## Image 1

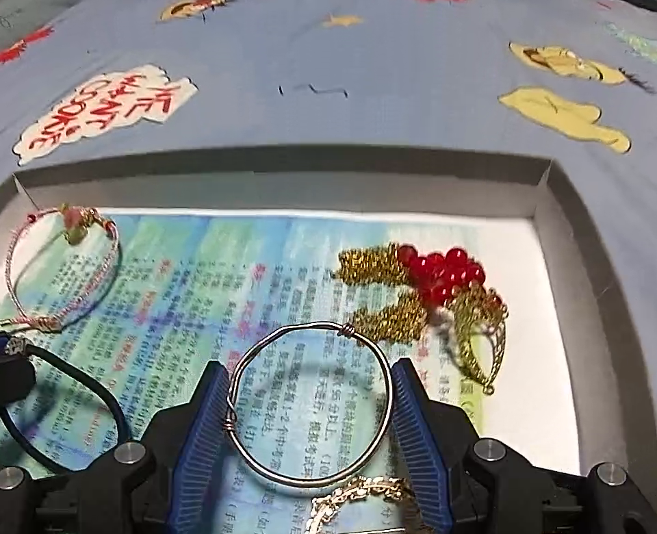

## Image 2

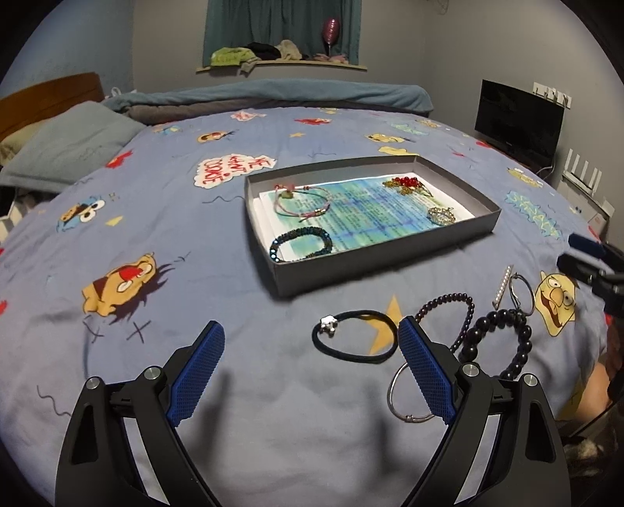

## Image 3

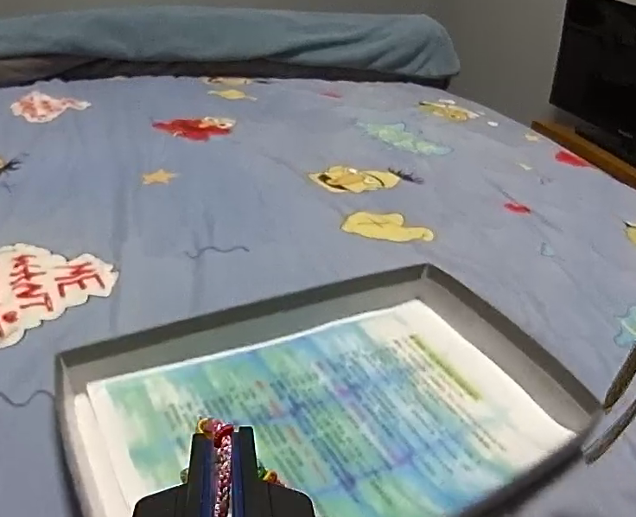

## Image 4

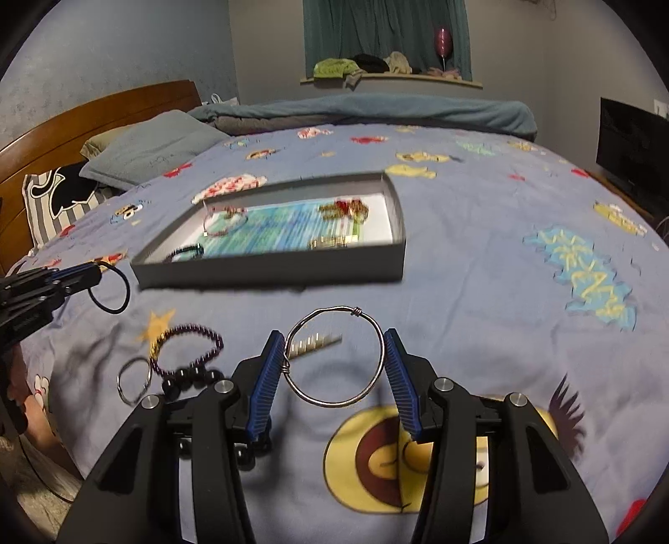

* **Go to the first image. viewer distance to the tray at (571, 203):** 14.4cm
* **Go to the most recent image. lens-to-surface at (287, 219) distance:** 32.4cm
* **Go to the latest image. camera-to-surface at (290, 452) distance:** 11.6cm
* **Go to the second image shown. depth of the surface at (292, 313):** 17.6cm
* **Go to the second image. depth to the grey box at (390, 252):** 19.8cm
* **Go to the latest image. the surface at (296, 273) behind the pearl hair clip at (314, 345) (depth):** 5.1cm
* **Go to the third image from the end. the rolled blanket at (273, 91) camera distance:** 95.9cm
